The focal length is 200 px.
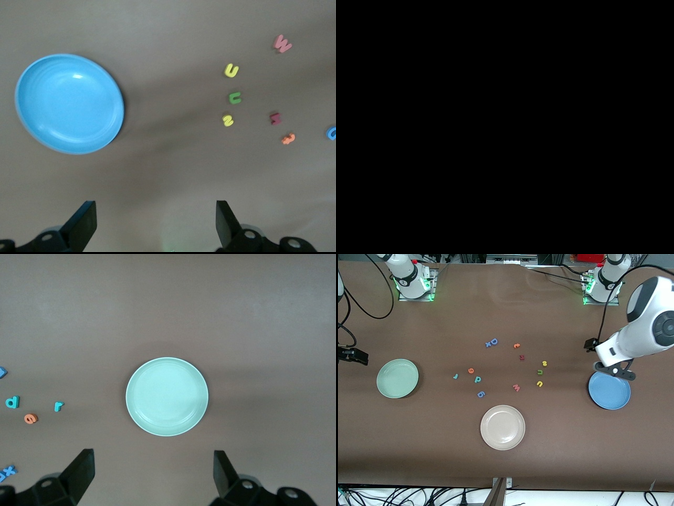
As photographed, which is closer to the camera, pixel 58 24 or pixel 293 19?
pixel 58 24

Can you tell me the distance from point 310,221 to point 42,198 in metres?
0.747

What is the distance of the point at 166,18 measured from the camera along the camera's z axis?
0.373m

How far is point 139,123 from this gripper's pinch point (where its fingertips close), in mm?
291

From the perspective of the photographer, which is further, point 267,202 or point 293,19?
point 267,202

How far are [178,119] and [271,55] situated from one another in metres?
0.234

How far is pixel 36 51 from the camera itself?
373mm

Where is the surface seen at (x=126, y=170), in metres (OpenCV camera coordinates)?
(-0.102, 0.099, 0.479)

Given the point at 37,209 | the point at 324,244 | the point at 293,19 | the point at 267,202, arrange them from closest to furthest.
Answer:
the point at 293,19 → the point at 37,209 → the point at 267,202 → the point at 324,244

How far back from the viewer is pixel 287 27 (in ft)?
1.312

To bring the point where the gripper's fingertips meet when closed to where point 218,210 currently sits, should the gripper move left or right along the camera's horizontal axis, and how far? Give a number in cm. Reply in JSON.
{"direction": "right", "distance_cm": 4.5}

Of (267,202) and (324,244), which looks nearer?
(267,202)

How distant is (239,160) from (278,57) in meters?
0.249

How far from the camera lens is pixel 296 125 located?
1.579 ft

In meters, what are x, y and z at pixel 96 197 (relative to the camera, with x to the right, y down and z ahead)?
(-0.181, 0.171, 0.499)

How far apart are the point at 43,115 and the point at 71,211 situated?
255 millimetres

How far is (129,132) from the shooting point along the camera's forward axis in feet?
1.463

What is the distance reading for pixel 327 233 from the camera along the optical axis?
63.1 cm

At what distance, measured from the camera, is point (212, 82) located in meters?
0.425

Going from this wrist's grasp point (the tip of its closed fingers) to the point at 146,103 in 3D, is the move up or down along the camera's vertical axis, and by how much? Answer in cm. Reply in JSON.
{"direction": "up", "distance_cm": 11.5}

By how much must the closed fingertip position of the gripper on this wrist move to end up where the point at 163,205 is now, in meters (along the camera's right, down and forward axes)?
(-0.006, 0.138, 0.362)

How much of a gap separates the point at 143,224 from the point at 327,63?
58.1 cm

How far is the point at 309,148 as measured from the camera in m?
0.509

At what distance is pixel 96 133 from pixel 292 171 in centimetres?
50.0

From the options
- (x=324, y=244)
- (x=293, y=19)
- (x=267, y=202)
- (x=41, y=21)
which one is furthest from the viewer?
(x=324, y=244)

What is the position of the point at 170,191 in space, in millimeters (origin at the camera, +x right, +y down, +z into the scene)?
(3, 161, 514)

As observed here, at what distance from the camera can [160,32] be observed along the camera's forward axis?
1.248 ft
